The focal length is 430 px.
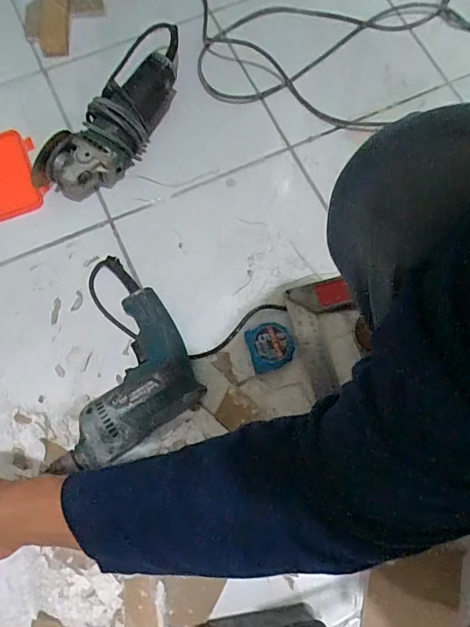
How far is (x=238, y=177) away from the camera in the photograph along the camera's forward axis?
65.2 cm

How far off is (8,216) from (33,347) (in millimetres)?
209

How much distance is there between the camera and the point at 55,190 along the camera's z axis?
2.087ft

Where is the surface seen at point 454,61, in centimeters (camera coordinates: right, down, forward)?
(34.6, -39.8, 67.7)

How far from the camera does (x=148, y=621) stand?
1.617 ft

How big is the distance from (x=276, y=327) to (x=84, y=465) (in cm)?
28.2

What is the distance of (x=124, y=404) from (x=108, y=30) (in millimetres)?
705

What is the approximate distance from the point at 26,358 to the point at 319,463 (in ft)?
1.457

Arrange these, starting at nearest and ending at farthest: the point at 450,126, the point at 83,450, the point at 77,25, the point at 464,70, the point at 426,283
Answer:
the point at 450,126, the point at 426,283, the point at 83,450, the point at 464,70, the point at 77,25

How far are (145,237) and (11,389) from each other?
0.897 feet

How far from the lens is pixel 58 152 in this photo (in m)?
0.600

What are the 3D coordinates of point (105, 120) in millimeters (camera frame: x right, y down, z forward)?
(-179, -268, 594)

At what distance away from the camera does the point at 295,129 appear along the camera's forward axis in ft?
2.254

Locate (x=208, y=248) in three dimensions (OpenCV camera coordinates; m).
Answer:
(-0.039, -0.096, 0.632)

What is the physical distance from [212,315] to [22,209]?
33.1cm

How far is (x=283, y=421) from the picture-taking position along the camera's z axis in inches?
12.09

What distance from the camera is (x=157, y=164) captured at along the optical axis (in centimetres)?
75.7

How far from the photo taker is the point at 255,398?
0.571 meters

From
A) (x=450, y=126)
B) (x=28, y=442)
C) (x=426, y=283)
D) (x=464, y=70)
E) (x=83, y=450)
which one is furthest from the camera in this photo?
(x=464, y=70)

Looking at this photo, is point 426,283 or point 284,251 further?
point 284,251

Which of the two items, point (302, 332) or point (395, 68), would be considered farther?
point (395, 68)

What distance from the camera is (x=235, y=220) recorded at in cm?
64.3

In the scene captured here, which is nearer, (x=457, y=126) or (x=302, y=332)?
(x=457, y=126)
